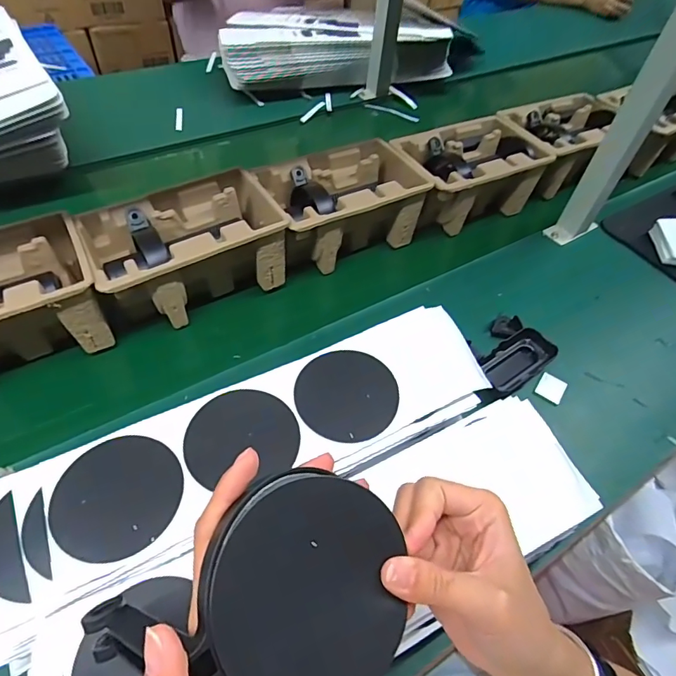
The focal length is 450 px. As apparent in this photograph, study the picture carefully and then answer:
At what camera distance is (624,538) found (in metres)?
0.73

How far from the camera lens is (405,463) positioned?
486 millimetres

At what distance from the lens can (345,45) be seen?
3.156 feet

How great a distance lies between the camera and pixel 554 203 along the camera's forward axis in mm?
808

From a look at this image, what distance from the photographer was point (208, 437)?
377mm

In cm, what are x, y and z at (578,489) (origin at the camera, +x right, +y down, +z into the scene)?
(20.8, 13.1, 38.8)

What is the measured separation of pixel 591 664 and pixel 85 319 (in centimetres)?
53.2

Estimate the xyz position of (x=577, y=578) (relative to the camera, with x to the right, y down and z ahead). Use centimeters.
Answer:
(37.8, 37.9, 70.8)

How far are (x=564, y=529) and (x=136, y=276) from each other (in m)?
0.49

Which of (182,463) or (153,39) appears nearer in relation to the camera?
(182,463)

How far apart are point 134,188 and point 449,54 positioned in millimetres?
786

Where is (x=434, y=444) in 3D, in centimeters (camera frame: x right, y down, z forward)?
(10.1, 11.2, 47.3)

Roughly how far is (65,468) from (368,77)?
0.98m

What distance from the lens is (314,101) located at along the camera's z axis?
97.7cm

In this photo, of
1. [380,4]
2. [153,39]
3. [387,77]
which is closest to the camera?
[380,4]

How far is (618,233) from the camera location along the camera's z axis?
0.76m

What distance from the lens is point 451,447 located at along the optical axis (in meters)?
0.46

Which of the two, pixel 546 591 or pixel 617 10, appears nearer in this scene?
pixel 546 591

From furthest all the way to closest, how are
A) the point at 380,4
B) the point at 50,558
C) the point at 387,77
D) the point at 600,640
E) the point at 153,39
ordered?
the point at 153,39
the point at 387,77
the point at 380,4
the point at 600,640
the point at 50,558

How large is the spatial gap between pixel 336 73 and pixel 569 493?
0.96m

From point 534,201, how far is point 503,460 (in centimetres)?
55.7

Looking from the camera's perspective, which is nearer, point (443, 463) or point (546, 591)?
point (443, 463)

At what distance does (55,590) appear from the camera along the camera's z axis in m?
0.31
